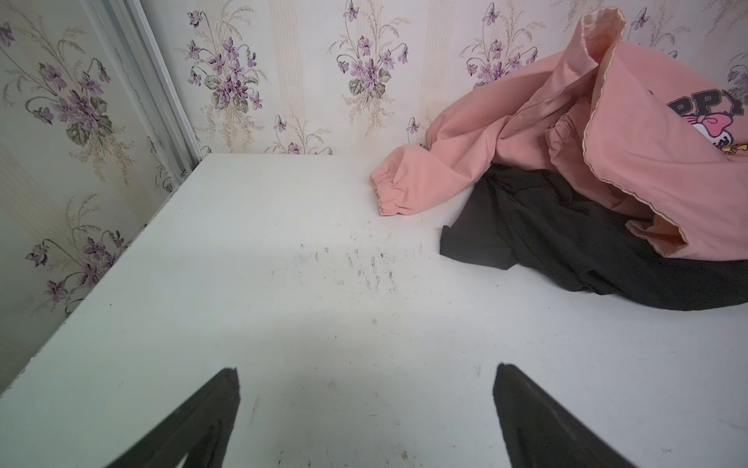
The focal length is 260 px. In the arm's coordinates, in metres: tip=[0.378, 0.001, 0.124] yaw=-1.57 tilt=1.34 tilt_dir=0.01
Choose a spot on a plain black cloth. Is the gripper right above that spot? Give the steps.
Plain black cloth: at (526, 221)
Spot straight below the gripper: (369, 464)
Error right in the picture: about 0.178 m
Error up in the picture: about 0.191 m
Picture right, in the arm's axes = (cos(yaw), sin(yaw)) = (cos(-1.57), sin(-1.57)) = (0.001, -1.000)
Picture up, in the arm's axes = (-sin(yaw), cos(yaw)) = (1.000, 0.001)
Move = error right * picture right + error up * picture up = 0.178 * (0.001, -1.000) + 0.191 * (1.000, 0.001) = (0.191, -0.178) m
Goal = tip + move = (0.378, 0.001) + (0.191, -0.178) = (0.569, -0.177) m
Length of the move = sqrt(0.191^2 + (-0.178)^2) = 0.261 m
Lined up (within 0.02 m)? 0.261 >= 0.02, so no
